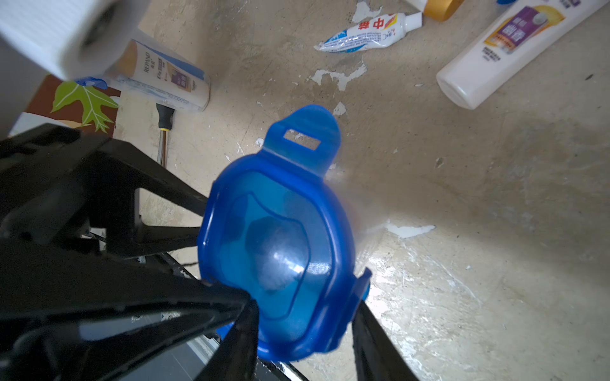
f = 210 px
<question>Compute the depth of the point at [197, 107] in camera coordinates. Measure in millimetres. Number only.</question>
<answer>341</answer>
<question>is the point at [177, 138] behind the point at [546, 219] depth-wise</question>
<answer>Yes.</answer>
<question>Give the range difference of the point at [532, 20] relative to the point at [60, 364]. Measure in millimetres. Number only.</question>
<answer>74</answer>
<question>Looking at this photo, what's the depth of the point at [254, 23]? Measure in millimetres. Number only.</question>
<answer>308</answer>
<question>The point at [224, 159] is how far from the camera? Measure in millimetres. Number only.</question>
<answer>325</answer>
